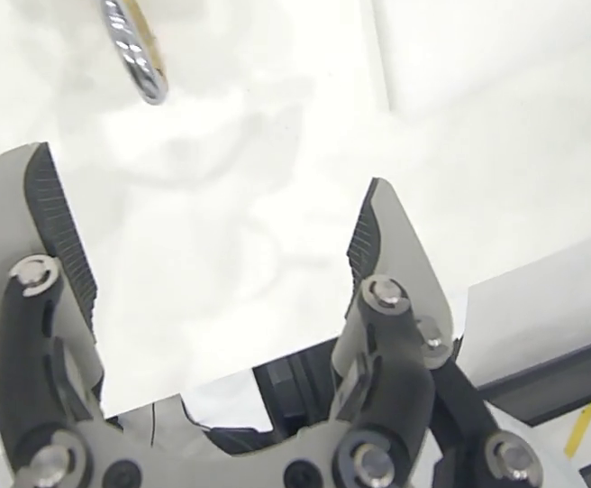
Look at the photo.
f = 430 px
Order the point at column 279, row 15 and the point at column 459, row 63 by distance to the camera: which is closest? The point at column 279, row 15
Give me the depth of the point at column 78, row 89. 5.8 inches
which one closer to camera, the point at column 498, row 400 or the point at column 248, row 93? The point at column 248, row 93
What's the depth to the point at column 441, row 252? 11.3 inches
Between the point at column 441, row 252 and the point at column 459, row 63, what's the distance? 4.9 inches
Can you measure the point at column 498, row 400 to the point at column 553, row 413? 16.4 inches
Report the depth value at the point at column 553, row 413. 86.0 inches
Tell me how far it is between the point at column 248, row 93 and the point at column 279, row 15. 1.3 inches
